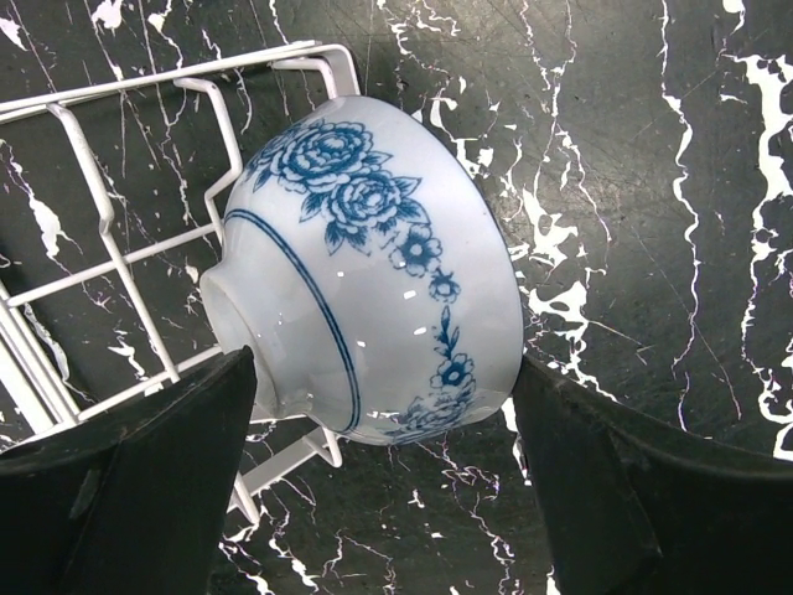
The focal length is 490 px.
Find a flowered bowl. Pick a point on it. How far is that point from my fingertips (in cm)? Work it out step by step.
Where the fingertips would meet: at (381, 362), depth ~ 14.9 cm
Flowered bowl: at (364, 278), depth ~ 11.1 cm
Ahead = object depth - fingertip depth = 11.1 - 14.9 = -3.8 cm
Right of the fingertips ~ -0.3 cm
Down from the fingertips ~ -2.4 cm
Distance = sqrt(ahead**2 + right**2 + down**2) = sqrt((-3.8)**2 + (-0.3)**2 + (-2.4)**2) = 4.5 cm
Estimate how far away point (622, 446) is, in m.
0.08
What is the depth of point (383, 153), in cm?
11.8
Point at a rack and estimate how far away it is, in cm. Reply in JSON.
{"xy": [37, 389], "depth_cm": 24.8}
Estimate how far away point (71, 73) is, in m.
0.20
